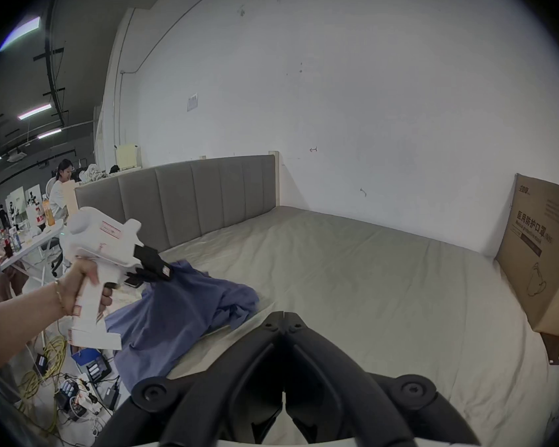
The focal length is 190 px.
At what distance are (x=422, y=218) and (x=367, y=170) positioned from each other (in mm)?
413

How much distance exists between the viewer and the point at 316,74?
921mm

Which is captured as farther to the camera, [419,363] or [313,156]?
[313,156]

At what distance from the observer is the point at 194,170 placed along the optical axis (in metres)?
0.762

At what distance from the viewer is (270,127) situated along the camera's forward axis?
4.045ft

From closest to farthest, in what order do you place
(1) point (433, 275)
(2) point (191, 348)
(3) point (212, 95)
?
(2) point (191, 348)
(1) point (433, 275)
(3) point (212, 95)

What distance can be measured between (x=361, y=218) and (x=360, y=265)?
538mm

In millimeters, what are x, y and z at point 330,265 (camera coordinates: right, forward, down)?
(174, 618, 142)

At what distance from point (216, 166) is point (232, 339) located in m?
0.759

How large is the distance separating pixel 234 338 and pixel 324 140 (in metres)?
1.097

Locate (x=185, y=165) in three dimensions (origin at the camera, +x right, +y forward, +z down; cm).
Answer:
(-40.2, 72.6, -25.7)

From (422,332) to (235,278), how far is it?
54.6 cm

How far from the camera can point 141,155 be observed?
2701mm

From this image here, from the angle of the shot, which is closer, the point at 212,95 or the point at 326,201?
the point at 326,201

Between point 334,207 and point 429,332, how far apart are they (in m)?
0.923

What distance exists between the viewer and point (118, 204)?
513 mm

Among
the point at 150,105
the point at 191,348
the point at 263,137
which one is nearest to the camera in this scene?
the point at 191,348

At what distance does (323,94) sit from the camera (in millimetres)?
951

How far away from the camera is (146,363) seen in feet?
0.779

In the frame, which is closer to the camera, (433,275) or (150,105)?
(433,275)

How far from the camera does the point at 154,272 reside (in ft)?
0.925

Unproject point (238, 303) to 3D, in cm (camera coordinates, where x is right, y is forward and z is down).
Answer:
(-9.5, 39.7, 18.2)

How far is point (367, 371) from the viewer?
0.257 metres
